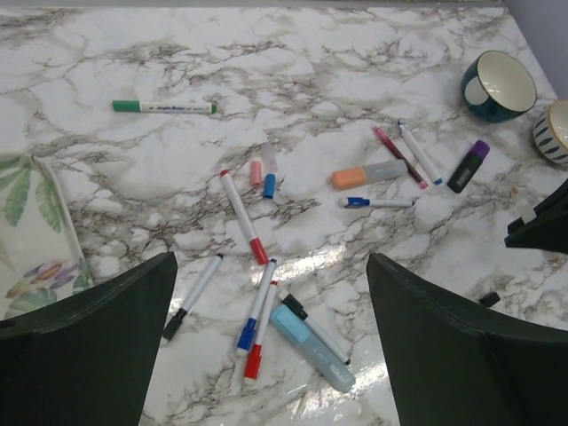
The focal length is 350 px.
**Question:** For the teal bowl, is its width over 2 in?
[A] Yes
[B] No
**Answer:** A

**Question:** What is the Euclidean distance between the green marker near (164, 106) and the teal bowl near (498, 84)?
[A] 19.5 in
[B] 30.1 in
[C] 46.6 in
**Answer:** A

**Question:** depth check: the teal bowl vs the green marker, which is farther
[A] the teal bowl
[B] the green marker
**Answer:** A

**Question:** Say which is more distant from the camera: the light blue highlighter near (311, 348) or the orange highlighter near (368, 174).
[A] the orange highlighter
[B] the light blue highlighter
**Answer:** A

